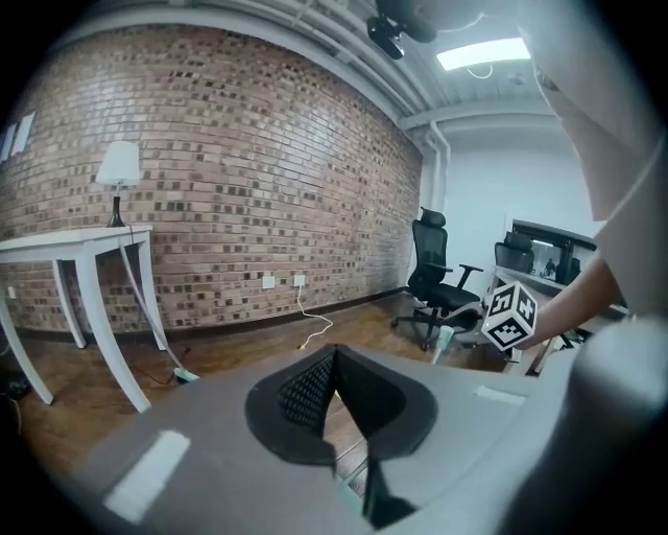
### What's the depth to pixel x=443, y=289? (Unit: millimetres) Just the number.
1174

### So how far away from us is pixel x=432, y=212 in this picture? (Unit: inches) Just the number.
54

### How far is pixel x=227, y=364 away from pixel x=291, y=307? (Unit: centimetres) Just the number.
66

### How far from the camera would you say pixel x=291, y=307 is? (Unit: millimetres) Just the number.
1287

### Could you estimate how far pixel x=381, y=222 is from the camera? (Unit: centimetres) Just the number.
177

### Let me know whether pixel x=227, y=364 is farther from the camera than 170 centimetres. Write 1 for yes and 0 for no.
0

